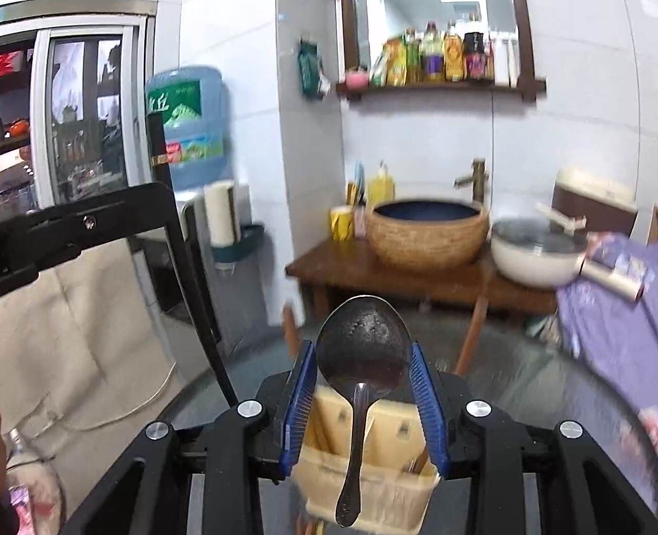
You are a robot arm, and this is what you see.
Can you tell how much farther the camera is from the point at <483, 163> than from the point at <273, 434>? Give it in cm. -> The point at <483, 163> is farther by 86.1 cm.
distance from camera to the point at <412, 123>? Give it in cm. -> Looks like 107.2 cm.
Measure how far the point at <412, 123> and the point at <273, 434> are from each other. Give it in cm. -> approx 119.8 cm
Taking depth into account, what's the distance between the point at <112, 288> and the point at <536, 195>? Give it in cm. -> Approximately 153.2 cm.
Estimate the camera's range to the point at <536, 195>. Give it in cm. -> The point at <536, 195> sits about 94.8 cm away.
